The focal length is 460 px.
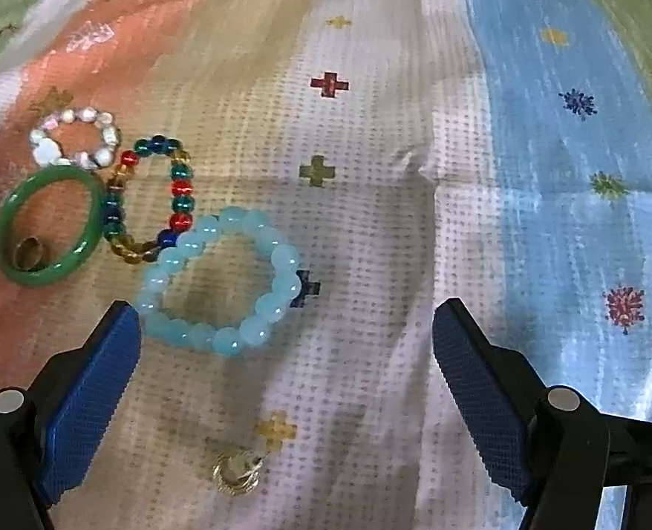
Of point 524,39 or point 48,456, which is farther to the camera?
point 524,39

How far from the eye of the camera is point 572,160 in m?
0.20

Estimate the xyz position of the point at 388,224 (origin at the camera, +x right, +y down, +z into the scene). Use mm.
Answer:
(26, -17, 191)

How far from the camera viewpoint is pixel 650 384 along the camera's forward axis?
0.15 m

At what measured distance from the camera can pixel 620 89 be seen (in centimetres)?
21.7

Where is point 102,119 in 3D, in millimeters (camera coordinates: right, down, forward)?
(-131, -82, 235)

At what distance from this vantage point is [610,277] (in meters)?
0.17

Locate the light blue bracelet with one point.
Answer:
(219, 280)

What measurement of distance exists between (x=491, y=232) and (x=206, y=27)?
0.23m

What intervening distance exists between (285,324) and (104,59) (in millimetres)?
230

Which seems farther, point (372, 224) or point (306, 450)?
point (372, 224)

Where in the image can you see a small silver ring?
(237,469)

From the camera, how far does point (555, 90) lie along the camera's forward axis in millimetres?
217

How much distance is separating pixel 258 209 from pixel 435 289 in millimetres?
84

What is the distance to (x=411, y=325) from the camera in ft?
0.57

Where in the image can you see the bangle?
(46, 234)

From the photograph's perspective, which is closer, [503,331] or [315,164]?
[503,331]

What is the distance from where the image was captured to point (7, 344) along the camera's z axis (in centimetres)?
18.0

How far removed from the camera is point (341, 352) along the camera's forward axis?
17.1cm

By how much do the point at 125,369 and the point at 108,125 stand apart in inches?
7.11
